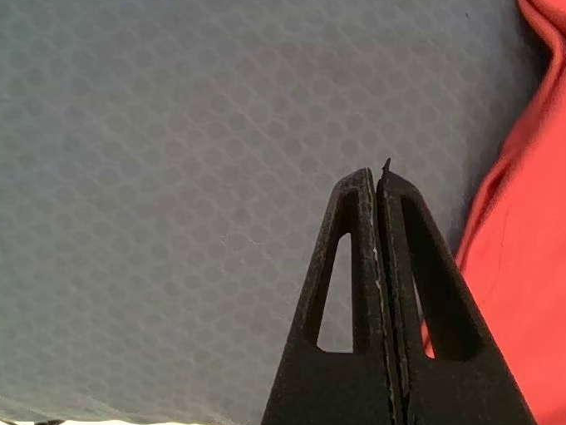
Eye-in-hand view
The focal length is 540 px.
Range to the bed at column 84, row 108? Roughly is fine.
19 cm.

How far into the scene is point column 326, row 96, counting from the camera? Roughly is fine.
19 cm.

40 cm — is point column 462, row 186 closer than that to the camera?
Yes.

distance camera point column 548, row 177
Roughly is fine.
21 cm.

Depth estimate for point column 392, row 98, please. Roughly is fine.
19 cm.

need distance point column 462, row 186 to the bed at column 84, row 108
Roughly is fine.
14 cm.

